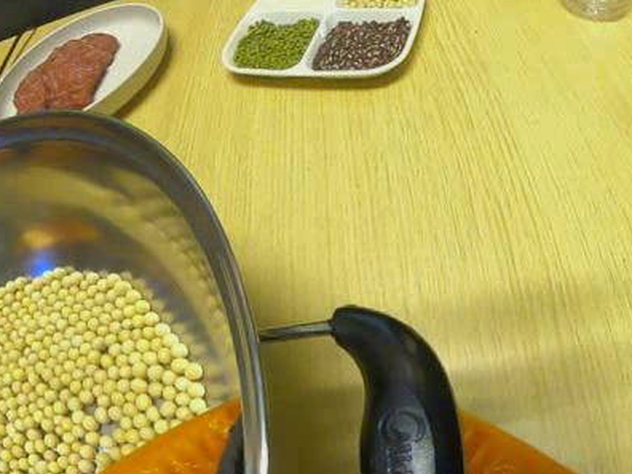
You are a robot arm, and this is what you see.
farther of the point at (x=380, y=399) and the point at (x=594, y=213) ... The point at (x=594, y=213).
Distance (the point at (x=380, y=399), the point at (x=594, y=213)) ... 21.4 centimeters.
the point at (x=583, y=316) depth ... 22.6 centimeters.
